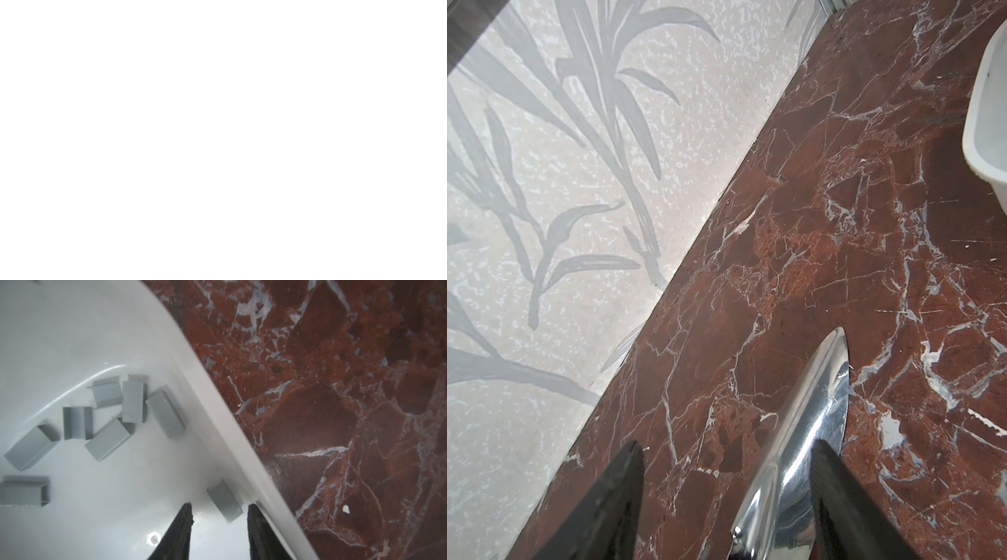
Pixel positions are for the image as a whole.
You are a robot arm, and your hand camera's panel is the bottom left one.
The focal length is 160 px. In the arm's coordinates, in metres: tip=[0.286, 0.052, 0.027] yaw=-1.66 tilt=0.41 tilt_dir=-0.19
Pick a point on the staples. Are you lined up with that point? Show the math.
Staples: at (135, 401)
Going straight down, the gripper lands at: (215, 497)
Error right in the image: about -0.050 m
Error up in the image: about 0.062 m
Image right, in the arm's axes = (cos(yaw), sin(yaw)) = (cos(-1.66), sin(-1.66)) = (-0.089, -0.996)
Image up, in the arm's axes = (-sin(yaw), cos(yaw)) = (0.996, -0.089)
Move = error right * image right + error up * image up = -0.050 * (-0.089, -0.996) + 0.062 * (0.996, -0.089) = (0.066, 0.044) m
New position = tip + move = (0.286, 0.052) + (0.066, 0.044) = (0.352, 0.096) m
Distance to move = sqrt(0.066^2 + 0.044^2) = 0.079 m
Lined up (within 0.02 m)? 0.079 >= 0.02, so no
